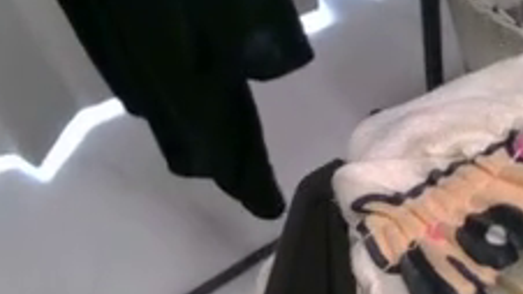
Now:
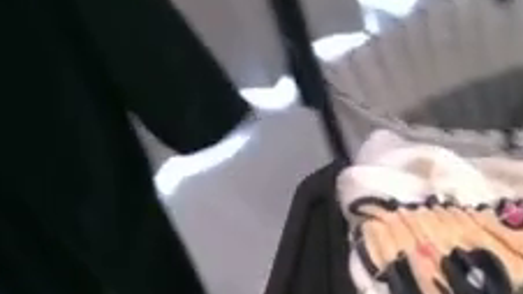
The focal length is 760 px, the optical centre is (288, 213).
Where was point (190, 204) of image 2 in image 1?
hidden
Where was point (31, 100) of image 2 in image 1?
out of view
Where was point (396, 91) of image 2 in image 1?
out of view
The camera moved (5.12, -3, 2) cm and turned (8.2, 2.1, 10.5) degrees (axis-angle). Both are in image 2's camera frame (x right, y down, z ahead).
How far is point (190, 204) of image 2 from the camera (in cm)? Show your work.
In image 1: hidden, so can't triangulate
Estimated depth ≈ 142.9 cm
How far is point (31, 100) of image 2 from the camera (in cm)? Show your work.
In image 1: out of view, so can't triangulate
Estimated depth ≈ 59.6 cm
